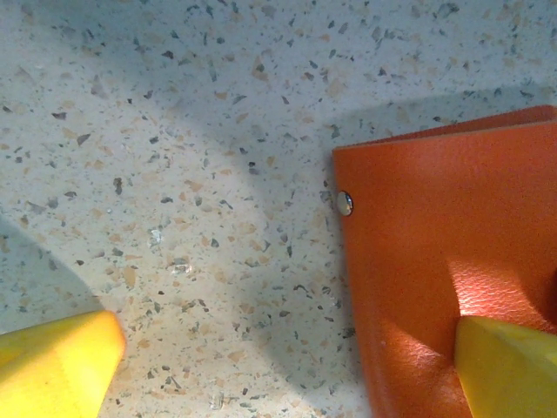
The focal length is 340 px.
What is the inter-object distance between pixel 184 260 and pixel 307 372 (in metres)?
0.050

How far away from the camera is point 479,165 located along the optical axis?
0.270 ft

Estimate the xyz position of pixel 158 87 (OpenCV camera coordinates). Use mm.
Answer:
(-30, -31, 86)

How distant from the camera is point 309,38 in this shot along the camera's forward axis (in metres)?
0.088

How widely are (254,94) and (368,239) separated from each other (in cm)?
4.7

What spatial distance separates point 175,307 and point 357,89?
0.256ft

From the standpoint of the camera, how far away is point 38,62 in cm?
8.2

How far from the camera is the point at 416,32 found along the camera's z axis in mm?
90

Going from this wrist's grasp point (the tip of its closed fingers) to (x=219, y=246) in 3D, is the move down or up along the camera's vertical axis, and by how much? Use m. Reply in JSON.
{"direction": "up", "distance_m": 0.024}

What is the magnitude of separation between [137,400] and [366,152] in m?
0.094

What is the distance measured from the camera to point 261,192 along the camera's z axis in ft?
0.302

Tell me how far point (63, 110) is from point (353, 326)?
98 mm

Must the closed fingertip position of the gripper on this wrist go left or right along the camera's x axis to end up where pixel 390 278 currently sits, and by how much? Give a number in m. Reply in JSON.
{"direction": "right", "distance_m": 0.027}

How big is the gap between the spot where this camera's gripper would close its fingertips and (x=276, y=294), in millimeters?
11

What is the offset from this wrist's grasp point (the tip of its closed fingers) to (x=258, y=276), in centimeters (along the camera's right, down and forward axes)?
(-0.7, -1.5, 0.2)

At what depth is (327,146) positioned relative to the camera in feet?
0.303

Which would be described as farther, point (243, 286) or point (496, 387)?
point (243, 286)

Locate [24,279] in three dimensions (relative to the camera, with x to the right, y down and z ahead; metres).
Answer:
(-0.067, 0.019, 0.089)

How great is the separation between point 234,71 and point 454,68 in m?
0.061

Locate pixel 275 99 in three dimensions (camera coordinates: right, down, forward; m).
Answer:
(-0.001, -0.029, 0.089)

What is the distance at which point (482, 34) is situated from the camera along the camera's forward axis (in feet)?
0.303

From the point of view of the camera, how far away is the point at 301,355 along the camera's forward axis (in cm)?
10.0

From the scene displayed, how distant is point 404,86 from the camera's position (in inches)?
3.63
